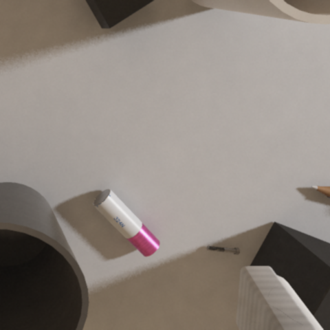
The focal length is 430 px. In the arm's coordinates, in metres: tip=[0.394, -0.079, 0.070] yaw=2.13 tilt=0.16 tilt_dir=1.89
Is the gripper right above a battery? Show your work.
Battery: at (126, 222)
Spot straight below the gripper: (68, 139)
Error right in the picture ≈ 0.033 m
Error up in the picture ≈ -0.050 m
Picture right, in the arm's axes = (cos(yaw), sin(yaw)) = (cos(2.13), sin(2.13)) = (-0.531, 0.848)
Picture up, in the arm's axes = (-sin(yaw), cos(yaw)) = (-0.848, -0.531)
Move = error right × picture right + error up × picture up = 0.033 × (-0.531, 0.848) + (-0.050) × (-0.848, -0.531) = (0.025, 0.055) m
Goal = tip + move = (0.394, -0.079) + (0.025, 0.055) = (0.419, -0.024) m
Distance to move = √(0.025² + 0.055²) = 0.060 m
Lined up (within 0.02 m)? 0.060 ≥ 0.02, so no
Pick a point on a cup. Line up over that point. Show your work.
Cup: at (5, 262)
Spot straight below the gripper: (68, 139)
Error right in the picture ≈ -0.043 m
Error up in the picture ≈ -0.076 m
Picture right, in the arm's axes = (cos(yaw), sin(yaw)) = (cos(2.13), sin(2.13)) = (-0.531, 0.848)
Picture up, in the arm's axes = (-sin(yaw), cos(yaw)) = (-0.848, -0.531)
Move = error right × picture right + error up × picture up = -0.043 × (-0.531, 0.848) + (-0.076) × (-0.848, -0.531) = (0.087, 0.004) m
Goal = tip + move = (0.394, -0.079) + (0.087, 0.004) = (0.481, -0.075) m
Distance to move = √(0.087² + 0.004²) = 0.087 m
Lined up before the move (within 0.02 m)? 0.087 ≥ 0.02, so no
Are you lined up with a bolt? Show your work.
Bolt: at (224, 249)
Spot straight below the gripper: (68, 139)
Error right in the picture ≈ 0.104 m
Error up in the picture ≈ -0.081 m
Picture right, in the arm's axes = (cos(yaw), sin(yaw)) = (cos(2.13), sin(2.13)) = (-0.531, 0.848)
Picture up, in the arm's axes = (-sin(yaw), cos(yaw)) = (-0.848, -0.531)
Move = error right × picture right + error up × picture up = 0.104 × (-0.531, 0.848) + (-0.081) × (-0.848, -0.531) = (0.013, 0.131) m
Goal = tip + move = (0.394, -0.079) + (0.013, 0.131) = (0.407, 0.052) m
Distance to move = √(0.013² + 0.131²) = 0.132 m
Lined up (within 0.02 m)? 0.132 ≥ 0.02, so no
